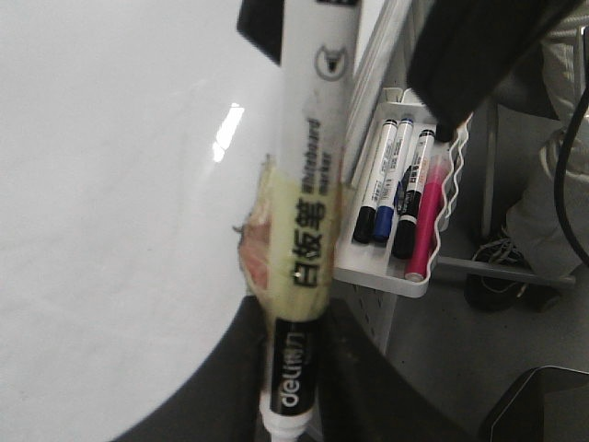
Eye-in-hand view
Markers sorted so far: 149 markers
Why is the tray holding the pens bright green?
The tray isn't green; it is white.
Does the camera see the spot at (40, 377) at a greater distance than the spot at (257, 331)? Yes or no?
Yes
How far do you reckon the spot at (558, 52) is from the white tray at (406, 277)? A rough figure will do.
48 cm
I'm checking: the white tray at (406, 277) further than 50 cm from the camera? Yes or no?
No
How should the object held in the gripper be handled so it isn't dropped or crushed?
Grip its barrel firmly but gently
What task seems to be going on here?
Picking up or putting away markers
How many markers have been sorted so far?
So far, 149 markers have been sorted.
